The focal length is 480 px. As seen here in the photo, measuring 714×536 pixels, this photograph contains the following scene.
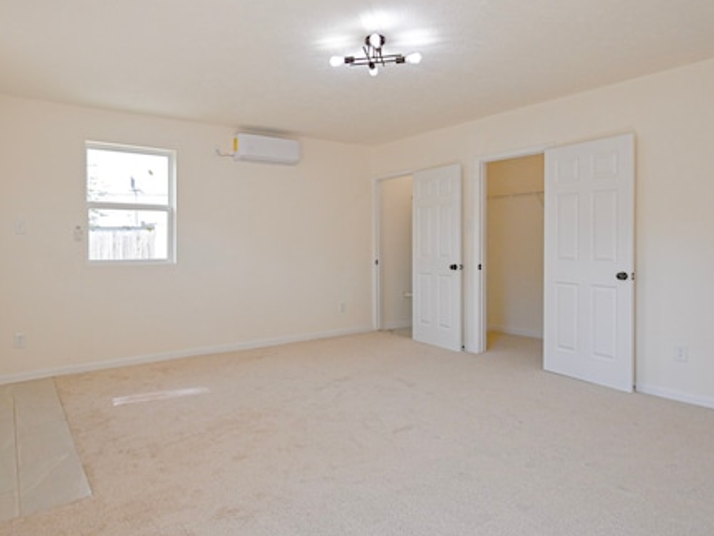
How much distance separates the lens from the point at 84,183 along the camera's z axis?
421 cm

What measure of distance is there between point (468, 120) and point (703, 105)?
2.02 metres

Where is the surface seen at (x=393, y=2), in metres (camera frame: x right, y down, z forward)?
(0.19, -1.41, 2.49)

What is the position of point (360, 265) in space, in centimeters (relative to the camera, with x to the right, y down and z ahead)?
(2, -4, 634)

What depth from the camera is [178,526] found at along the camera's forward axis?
202 cm

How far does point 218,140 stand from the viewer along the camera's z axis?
4982 mm

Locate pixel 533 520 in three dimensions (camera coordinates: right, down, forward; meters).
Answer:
(0.74, 1.07, 2.17)

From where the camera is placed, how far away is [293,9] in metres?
2.52

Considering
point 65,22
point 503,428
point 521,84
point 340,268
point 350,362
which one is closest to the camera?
point 65,22

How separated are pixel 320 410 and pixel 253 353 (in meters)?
1.86

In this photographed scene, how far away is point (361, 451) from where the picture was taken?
9.13 feet

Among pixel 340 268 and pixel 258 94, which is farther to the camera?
pixel 340 268

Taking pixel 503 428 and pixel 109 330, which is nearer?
pixel 503 428

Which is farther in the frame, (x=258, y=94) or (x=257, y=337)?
(x=257, y=337)

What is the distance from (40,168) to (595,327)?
16.4 feet

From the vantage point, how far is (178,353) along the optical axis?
485cm

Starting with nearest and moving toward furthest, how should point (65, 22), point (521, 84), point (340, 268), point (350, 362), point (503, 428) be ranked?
point (65, 22) → point (503, 428) → point (521, 84) → point (350, 362) → point (340, 268)

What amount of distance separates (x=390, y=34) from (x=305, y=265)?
132 inches

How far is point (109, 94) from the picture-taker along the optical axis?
3833 mm

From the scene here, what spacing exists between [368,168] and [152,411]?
4.15 m

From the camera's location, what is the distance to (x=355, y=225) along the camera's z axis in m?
6.26

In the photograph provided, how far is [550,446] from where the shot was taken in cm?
292

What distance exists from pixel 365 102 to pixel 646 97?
221 centimetres
